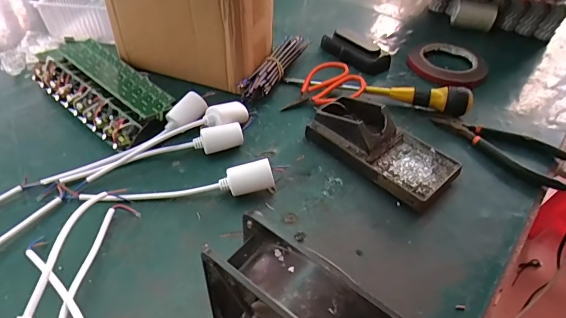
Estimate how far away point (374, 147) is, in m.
0.409
